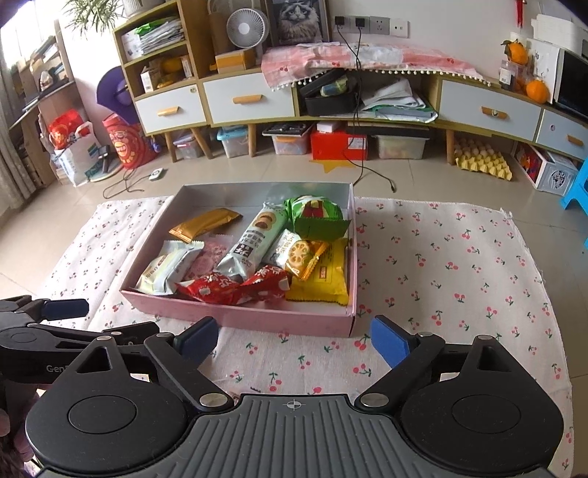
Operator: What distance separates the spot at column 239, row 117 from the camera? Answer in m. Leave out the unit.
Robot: 0.993
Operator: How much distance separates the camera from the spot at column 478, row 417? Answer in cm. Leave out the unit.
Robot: 4.3
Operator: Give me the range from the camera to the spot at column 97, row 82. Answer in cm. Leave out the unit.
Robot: 111.0
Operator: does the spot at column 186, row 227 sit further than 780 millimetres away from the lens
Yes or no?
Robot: no
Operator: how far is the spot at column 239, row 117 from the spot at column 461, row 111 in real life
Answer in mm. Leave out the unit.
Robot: 863
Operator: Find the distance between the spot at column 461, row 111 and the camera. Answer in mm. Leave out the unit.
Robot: 769
